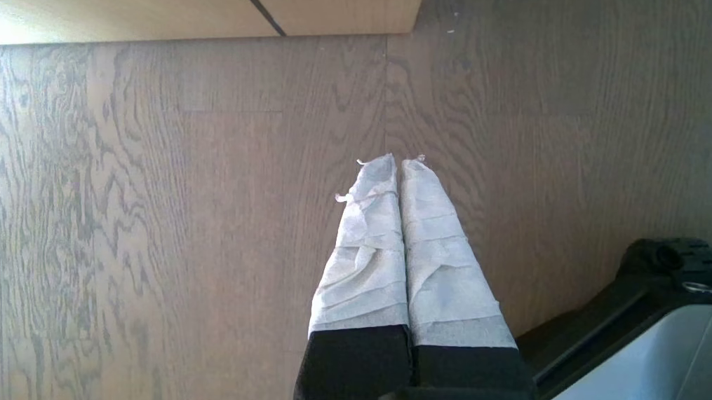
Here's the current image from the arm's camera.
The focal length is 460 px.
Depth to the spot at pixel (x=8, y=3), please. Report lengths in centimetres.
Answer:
I'd estimate 41.0 cm.
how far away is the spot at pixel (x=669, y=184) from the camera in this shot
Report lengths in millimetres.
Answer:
About 585 mm from the camera.
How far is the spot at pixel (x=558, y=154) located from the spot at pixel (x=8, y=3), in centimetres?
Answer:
Approximately 61.7 cm.
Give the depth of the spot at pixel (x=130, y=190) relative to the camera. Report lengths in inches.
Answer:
23.8 in from the camera.
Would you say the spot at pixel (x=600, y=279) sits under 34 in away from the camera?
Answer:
Yes
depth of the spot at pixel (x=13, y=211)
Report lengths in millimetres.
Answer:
Roughly 616 mm.
